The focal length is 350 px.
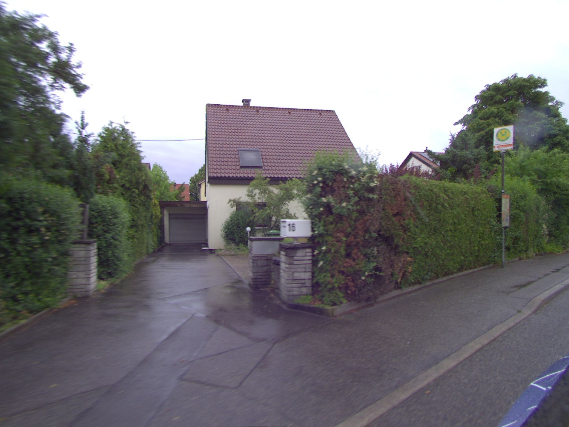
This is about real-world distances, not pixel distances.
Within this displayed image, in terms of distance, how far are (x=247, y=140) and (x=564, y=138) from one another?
20643 mm

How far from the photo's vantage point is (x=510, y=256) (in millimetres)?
10902

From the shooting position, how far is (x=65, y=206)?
5944mm

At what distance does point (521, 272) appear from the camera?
9.01 m

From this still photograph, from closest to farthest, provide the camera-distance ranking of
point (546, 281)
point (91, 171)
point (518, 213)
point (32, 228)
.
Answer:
1. point (32, 228)
2. point (546, 281)
3. point (91, 171)
4. point (518, 213)

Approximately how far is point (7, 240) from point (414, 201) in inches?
268

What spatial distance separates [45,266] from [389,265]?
236 inches

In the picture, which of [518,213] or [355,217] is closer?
[355,217]

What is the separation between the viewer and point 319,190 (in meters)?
5.43

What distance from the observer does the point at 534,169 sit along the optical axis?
1379cm

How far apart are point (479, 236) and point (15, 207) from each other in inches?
368

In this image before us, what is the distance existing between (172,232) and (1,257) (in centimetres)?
1867

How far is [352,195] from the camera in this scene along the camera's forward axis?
17.2 ft

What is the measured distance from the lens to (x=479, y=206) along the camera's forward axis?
336 inches

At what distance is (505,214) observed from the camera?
9.59m

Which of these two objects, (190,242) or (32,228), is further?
(190,242)

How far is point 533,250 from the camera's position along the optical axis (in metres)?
12.2

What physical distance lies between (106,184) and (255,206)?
759 centimetres

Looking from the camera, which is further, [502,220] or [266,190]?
[266,190]

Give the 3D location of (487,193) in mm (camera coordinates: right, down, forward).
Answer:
(5011, -480, 9158)

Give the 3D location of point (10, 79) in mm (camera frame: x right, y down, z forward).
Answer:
(-2215, -1043, 2687)

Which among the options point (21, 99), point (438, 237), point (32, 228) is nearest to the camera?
point (21, 99)

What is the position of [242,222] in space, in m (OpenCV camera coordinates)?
(-1.98, 0.40, 16.41)
